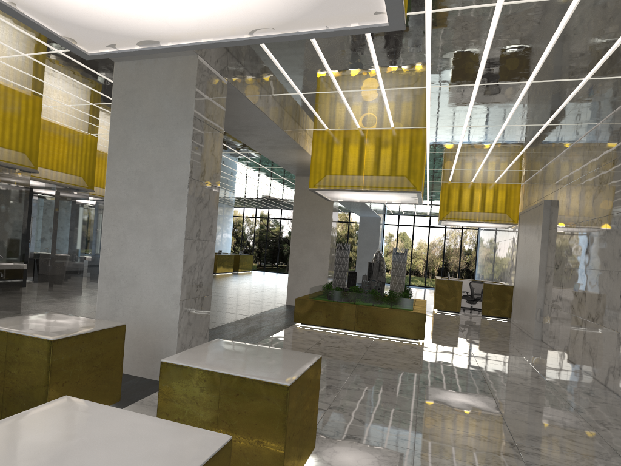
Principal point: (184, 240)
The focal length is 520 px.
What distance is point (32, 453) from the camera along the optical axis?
108 inches

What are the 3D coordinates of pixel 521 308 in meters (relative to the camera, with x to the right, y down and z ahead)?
(12.67, 2.54, 19.46)

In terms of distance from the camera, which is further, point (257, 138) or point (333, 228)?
point (333, 228)

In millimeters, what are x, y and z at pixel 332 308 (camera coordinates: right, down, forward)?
(4380, 2006, 15356)

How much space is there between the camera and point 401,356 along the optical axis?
40.2ft

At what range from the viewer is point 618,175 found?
1088 cm

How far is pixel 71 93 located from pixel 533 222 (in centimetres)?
1651

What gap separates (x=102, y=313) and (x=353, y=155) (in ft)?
30.8

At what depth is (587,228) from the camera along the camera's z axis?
1275 centimetres

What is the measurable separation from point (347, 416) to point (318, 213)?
14.5 metres

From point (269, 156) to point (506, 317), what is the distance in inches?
530

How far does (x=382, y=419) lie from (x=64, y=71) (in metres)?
9.39

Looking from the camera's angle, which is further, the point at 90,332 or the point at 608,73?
the point at 608,73

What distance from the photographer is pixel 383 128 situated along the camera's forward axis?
1452 centimetres

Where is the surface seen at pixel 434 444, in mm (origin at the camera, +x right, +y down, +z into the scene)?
(3162, 2584, 6573)

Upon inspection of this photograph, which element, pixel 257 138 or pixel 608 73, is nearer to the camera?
pixel 608 73

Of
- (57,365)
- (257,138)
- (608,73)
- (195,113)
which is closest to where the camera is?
(57,365)

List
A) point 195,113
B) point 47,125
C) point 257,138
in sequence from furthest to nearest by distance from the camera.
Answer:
point 47,125 → point 257,138 → point 195,113

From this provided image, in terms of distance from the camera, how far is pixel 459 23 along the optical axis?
7753 millimetres

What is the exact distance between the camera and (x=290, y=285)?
21.5 metres

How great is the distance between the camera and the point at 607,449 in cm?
687

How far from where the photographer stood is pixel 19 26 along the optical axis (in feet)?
30.1

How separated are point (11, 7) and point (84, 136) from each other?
14.5 metres
